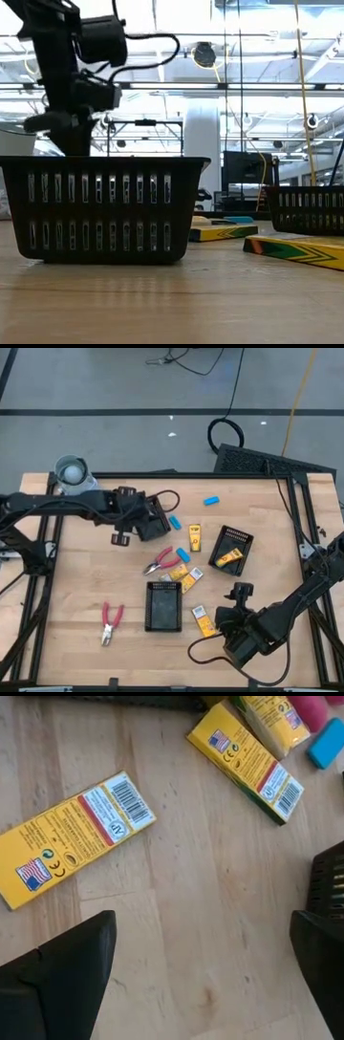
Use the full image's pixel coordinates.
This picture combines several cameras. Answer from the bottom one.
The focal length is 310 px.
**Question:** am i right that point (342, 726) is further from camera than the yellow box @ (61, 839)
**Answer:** Yes.

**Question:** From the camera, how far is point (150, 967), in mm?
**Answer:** 195 mm.

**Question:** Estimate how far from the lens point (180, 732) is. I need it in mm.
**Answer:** 220 mm.

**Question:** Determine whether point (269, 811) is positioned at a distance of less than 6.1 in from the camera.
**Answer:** No.

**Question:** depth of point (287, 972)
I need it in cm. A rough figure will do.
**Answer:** 24 cm.

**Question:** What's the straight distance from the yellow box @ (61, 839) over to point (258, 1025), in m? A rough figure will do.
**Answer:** 0.19 m.

